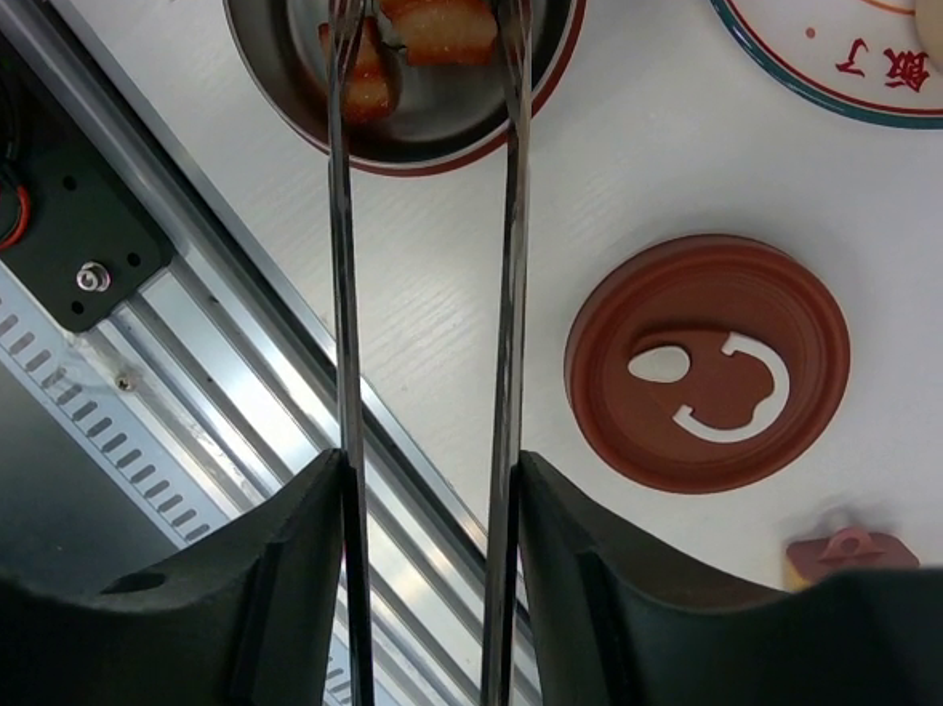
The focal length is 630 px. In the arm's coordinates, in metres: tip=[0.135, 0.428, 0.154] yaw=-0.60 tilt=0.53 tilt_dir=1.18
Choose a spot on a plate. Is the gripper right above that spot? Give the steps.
Plate: pixel (841, 45)
Where the gripper would land: (472, 312)
Error right in the image ≈ 0.130 m
Error up in the image ≈ 0.102 m
Image right, in the arm's axes = (cos(yaw), sin(yaw)) = (cos(-0.60), sin(-0.60)) = (0.825, -0.565)
Image up, in the arm's axes = (-sin(yaw), cos(yaw)) = (0.565, 0.825)
Move = error right × image right + error up × image up = 0.130 × (0.825, -0.565) + 0.102 × (0.565, 0.825) = (0.165, 0.011) m
Target = tip + move = (0.135, 0.428) + (0.165, 0.011) = (0.300, 0.439) m
Distance to move = √(0.165² + 0.011²) = 0.165 m
Lined up (within 0.02 m)? 0.165 ≥ 0.02, so no
